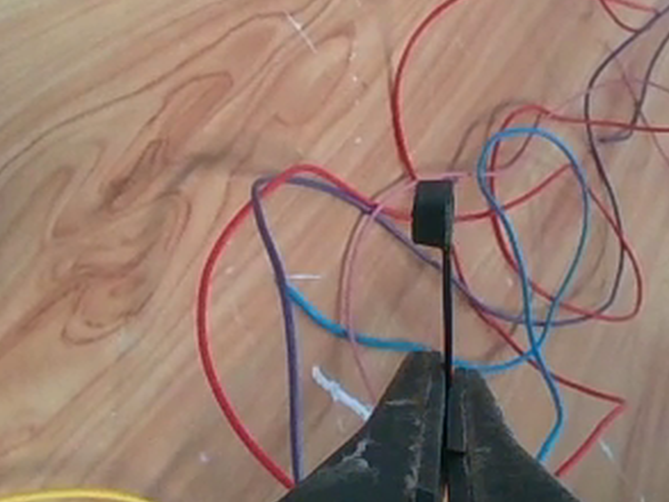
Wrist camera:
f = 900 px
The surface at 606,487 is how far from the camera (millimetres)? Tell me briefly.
Approximately 327 millimetres.
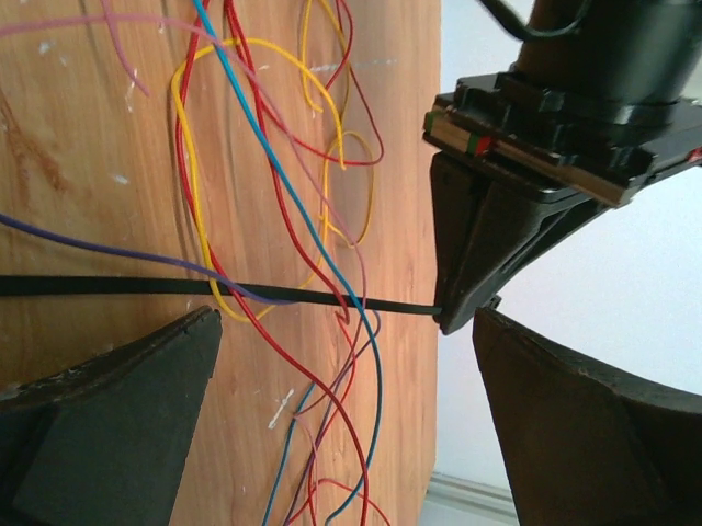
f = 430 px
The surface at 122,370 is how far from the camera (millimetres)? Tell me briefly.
Approximately 89 millimetres.
